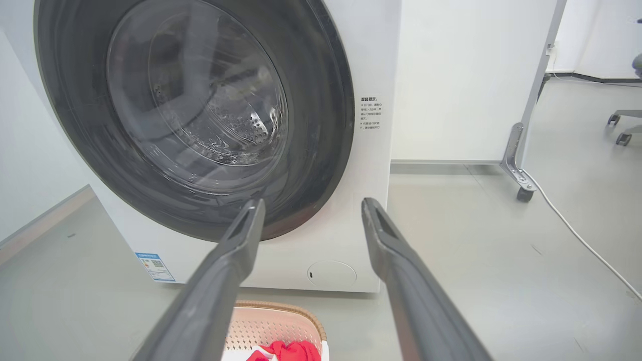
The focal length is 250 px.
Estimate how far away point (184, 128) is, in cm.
47.6
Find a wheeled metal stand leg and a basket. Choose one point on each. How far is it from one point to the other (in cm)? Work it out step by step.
Wheeled metal stand leg: at (509, 166), depth ≈ 100.6 cm
Basket: at (266, 322), depth ≈ 47.6 cm
Difference in the image plane ≈ 96.9 cm
Depth difference = 100.6 - 47.6 = 53.0 cm
Distance = √(difference in the image plane² + depth difference²) = √(96.9² + 53.0²) = 110.4 cm
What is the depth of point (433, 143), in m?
1.019
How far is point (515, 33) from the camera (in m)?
0.764
